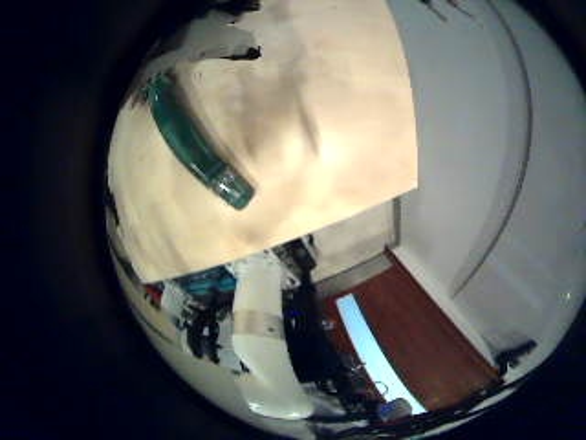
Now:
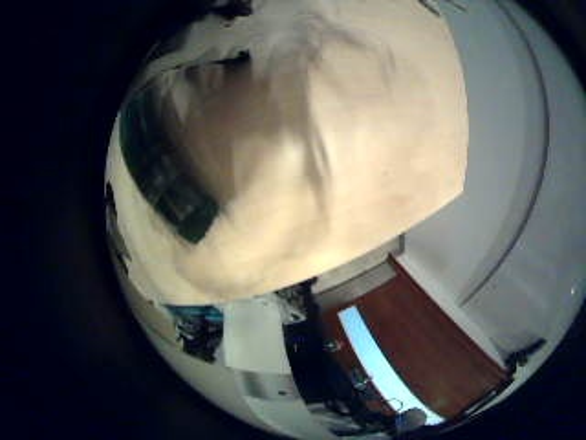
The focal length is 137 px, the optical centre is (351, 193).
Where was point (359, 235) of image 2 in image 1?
[329, 209]
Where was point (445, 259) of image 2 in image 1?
[436, 251]
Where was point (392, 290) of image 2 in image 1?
[388, 280]
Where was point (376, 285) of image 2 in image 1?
[372, 274]
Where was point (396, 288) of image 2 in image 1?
[391, 279]
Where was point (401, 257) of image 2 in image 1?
[396, 249]
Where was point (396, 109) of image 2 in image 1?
[345, 136]
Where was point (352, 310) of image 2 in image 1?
[349, 299]
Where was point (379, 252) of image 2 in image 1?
[376, 242]
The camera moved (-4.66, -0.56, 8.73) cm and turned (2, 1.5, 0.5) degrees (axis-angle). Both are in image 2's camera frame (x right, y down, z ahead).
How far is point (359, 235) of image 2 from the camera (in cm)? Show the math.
Same point in image 1: (329, 209)
Lens distortion: small
Without the rotation = (329, 209) rotated by (-2, -1.5, -0.5) degrees = (325, 214)
Parallax in x = 325 − 359 = -34 px
Pixels from centre = 325 − 351 = -26 px
Depth = (focal length × move right − pixels from centre × move ahead) ÷ parallax = (137 × (-4.66) − (-26) × 8.73) ÷ (-34) = (-638.42 − (-226.98)) ÷ (-34) = -411.44 ÷ (-34) = 12.1 cm
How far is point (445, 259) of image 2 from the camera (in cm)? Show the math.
Same point in image 1: (436, 251)
Lens distortion: too large to triangulate
Depth ≈ 77.3 cm
